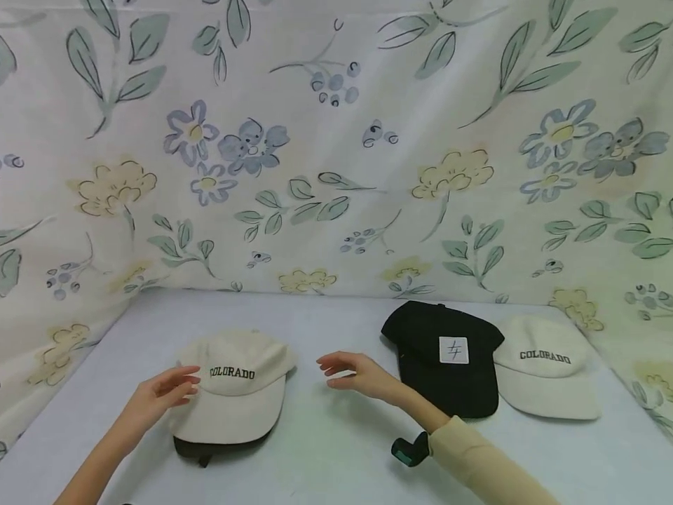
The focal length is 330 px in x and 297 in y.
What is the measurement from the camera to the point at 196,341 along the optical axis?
61.8cm

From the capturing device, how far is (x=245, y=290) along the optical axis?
2.599ft

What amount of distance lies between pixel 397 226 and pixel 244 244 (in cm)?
32.5

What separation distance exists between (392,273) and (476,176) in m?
0.278

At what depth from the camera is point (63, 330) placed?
54.9 centimetres

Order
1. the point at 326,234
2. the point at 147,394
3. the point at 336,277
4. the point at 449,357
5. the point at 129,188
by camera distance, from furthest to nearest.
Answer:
the point at 336,277, the point at 326,234, the point at 449,357, the point at 129,188, the point at 147,394

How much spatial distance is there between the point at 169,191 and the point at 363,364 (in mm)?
467

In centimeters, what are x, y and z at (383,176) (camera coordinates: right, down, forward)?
(8.2, -14.7, 58.0)

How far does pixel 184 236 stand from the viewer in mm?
642

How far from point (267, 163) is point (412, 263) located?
0.376 metres

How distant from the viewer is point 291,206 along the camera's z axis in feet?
1.999

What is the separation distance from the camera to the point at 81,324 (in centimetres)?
58.0

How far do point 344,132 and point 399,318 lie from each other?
407 millimetres

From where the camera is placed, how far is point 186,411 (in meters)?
0.489

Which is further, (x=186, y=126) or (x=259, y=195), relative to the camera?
(x=259, y=195)

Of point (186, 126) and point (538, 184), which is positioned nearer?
point (186, 126)

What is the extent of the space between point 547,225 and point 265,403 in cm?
63.3

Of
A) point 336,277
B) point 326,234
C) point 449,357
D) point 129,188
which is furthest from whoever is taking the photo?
point 336,277

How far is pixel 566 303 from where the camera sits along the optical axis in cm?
77.1

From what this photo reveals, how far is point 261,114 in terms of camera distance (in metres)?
0.502

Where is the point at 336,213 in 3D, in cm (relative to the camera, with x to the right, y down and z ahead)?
(0.0, -8.2, 62.8)

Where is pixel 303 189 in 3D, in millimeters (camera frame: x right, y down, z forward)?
(-60, -127, 587)

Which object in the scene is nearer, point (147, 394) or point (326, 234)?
point (147, 394)
